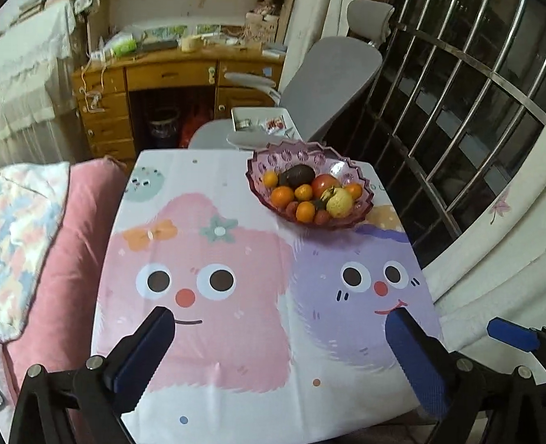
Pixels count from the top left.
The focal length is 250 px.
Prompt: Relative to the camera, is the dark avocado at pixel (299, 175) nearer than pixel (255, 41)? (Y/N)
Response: Y

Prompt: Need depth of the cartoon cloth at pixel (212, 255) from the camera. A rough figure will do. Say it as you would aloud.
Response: forty-five centimetres

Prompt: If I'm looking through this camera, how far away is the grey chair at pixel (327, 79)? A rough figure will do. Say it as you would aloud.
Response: seventy-six centimetres

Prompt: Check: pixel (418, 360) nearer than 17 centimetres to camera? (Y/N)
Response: Y

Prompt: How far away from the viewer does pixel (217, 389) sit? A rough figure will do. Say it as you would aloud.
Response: thirty centimetres

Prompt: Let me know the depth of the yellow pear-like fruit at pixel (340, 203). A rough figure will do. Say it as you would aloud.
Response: forty-six centimetres

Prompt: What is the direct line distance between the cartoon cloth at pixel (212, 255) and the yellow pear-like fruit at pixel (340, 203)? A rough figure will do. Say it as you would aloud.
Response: twenty-five centimetres

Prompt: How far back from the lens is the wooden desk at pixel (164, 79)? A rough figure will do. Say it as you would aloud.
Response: one hundred six centimetres

